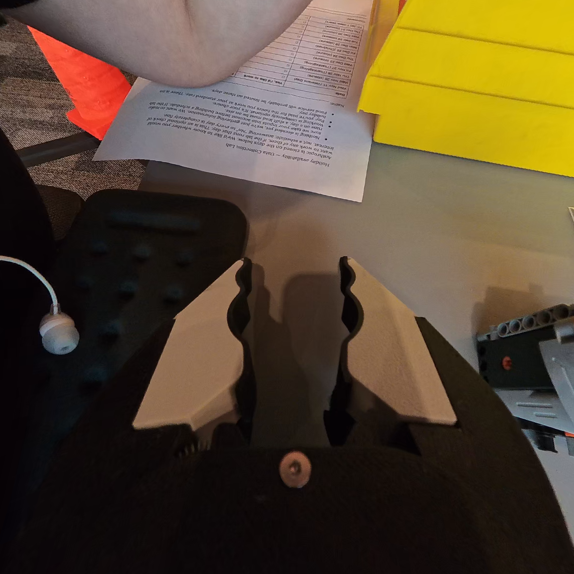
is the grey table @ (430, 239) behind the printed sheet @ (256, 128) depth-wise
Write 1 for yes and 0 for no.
0

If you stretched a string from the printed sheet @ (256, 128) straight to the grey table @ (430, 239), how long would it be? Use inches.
Estimated: 6.2 inches.

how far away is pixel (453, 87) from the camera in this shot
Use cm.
It's about 15.5 centimeters away.

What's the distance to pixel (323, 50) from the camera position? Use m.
Maybe 0.252 meters.

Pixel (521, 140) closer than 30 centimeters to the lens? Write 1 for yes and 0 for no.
1

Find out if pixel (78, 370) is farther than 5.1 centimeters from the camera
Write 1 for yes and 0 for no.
1

